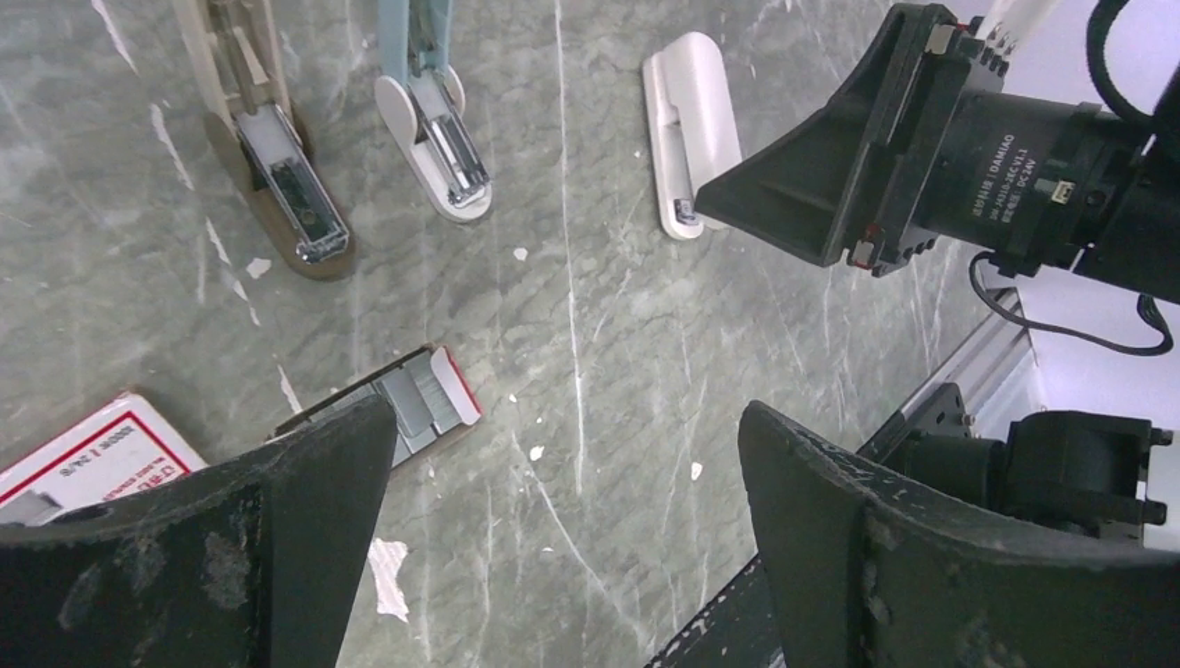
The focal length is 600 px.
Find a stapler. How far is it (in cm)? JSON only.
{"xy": [256, 132], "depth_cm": 20.4}
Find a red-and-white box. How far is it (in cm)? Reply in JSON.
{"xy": [120, 452], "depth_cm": 18.3}
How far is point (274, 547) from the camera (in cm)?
9.2
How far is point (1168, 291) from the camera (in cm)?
20.0
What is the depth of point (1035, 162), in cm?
20.8
